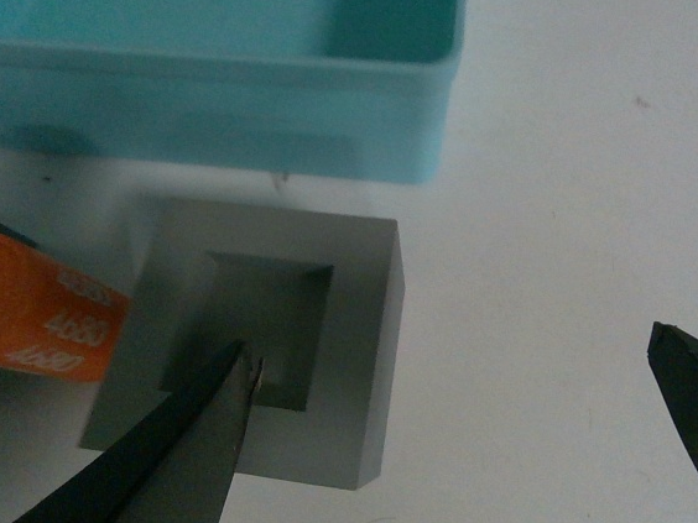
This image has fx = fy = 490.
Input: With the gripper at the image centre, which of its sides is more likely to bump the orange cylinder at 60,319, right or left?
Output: left
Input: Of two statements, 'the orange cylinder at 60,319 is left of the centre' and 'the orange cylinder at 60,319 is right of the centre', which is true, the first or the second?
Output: the first
